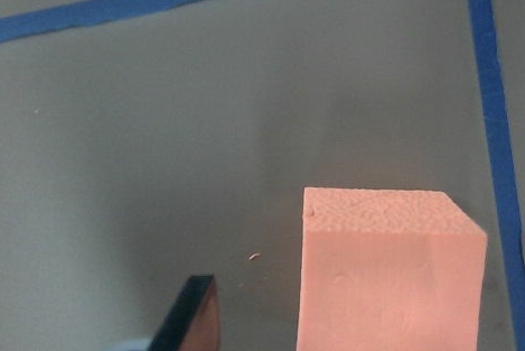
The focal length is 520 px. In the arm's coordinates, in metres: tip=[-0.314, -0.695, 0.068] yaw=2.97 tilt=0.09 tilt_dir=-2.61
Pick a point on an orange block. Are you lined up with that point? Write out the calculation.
Orange block: pixel (390, 296)
Going straight down, the gripper lands at: (371, 281)
Gap right in the image ~ 0.006 m
Gap up in the image ~ -0.005 m
Image right, in the arm's axes = (cos(yaw), sin(yaw)) = (cos(2.97), sin(2.97)) = (-0.985, 0.171)
Image up, in the arm's axes = (-sin(yaw), cos(yaw)) = (-0.171, -0.985)
Move = gap right * image right + gap up * image up = 0.006 * (-0.985, 0.171) + (-0.005) * (-0.171, -0.985) = (-0.005, 0.006) m
Goal = tip + move = (-0.314, -0.695) + (-0.005, 0.006) = (-0.319, -0.689) m
Distance to move = sqrt((-0.005)**2 + 0.006**2) = 0.008 m
Lined up (within 0.02 m)? 0.008 < 0.02, so yes
